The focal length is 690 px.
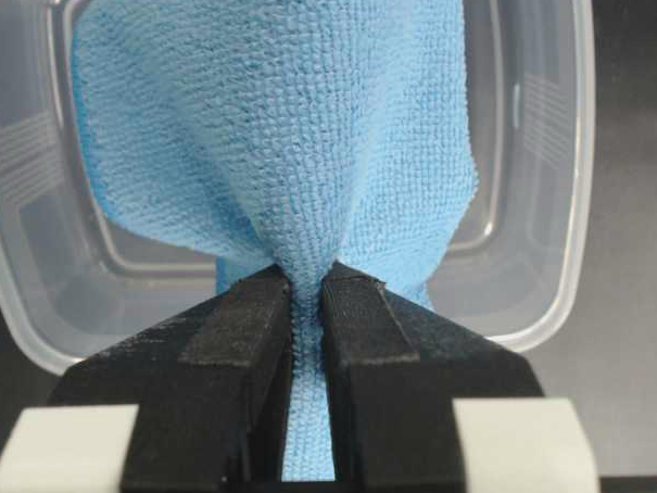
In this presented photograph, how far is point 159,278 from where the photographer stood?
27.8cm

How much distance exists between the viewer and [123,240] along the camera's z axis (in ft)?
0.92

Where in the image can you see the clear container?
(580, 151)

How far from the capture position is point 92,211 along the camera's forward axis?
277 millimetres

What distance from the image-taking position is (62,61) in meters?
0.26

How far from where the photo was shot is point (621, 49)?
0.28 meters

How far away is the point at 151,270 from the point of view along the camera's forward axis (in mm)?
279

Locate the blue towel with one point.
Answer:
(280, 128)

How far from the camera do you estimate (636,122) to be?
284mm
